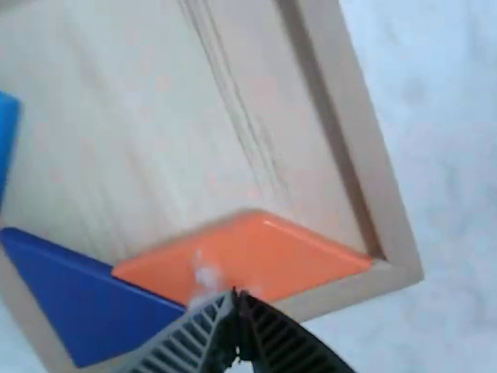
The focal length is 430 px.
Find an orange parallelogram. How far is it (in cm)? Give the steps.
Location: (242, 253)
Edges: (121, 261), (364, 253)
Size in the image = sqrt((364 - 121)^2 + (261 - 253)^2) = 243 px
True size: about 6.7 cm
Depth = focal length * true size / size in the image = 430 * 6.7 / 243 = 11.9 cm
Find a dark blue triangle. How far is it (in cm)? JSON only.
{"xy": [77, 295], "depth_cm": 11.7}
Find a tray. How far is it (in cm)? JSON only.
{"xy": [357, 142], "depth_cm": 10.6}
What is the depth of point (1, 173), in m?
0.112
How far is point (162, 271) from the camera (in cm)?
11.6
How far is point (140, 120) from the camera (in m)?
0.109
